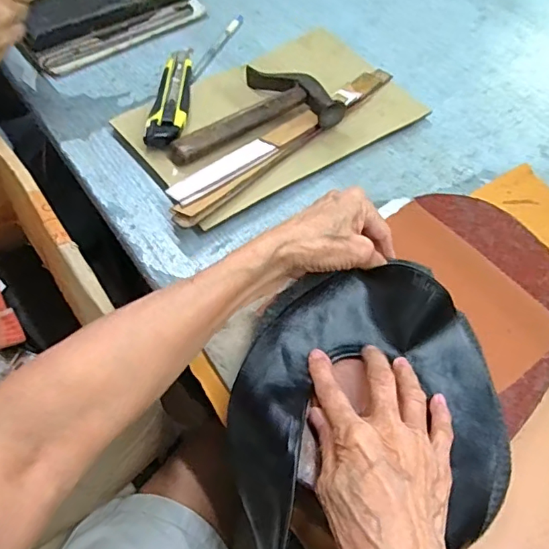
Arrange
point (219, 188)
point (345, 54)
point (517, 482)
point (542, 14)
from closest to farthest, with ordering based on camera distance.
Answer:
point (517, 482)
point (219, 188)
point (345, 54)
point (542, 14)

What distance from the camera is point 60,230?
44.3cm

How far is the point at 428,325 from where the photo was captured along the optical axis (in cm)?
38.4

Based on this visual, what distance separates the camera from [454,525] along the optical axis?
0.330m

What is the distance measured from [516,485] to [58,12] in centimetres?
65.4

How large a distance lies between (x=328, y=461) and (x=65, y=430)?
158 mm

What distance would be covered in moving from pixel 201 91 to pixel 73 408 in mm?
399

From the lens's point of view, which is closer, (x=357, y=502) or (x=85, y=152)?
(x=357, y=502)

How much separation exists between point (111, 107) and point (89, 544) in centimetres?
44.4

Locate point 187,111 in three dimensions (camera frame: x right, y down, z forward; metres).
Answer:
(-0.090, -0.170, 0.529)

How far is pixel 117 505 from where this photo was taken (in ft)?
1.694

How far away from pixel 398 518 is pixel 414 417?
0.069 metres

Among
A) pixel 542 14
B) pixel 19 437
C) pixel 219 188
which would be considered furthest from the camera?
pixel 542 14

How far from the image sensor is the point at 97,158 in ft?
1.693

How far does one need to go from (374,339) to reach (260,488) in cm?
13.7

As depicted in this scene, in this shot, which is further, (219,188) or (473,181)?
(473,181)

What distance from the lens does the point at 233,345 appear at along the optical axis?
406 mm

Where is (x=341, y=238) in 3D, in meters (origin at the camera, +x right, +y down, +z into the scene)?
(0.047, -0.025, 0.356)

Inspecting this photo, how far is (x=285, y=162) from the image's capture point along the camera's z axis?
0.500 m

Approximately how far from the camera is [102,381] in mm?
255

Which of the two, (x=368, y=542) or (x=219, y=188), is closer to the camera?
(x=368, y=542)

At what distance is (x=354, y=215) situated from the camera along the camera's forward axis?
1.228 ft

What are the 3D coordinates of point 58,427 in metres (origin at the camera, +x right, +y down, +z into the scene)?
(-0.102, 0.073, 0.241)
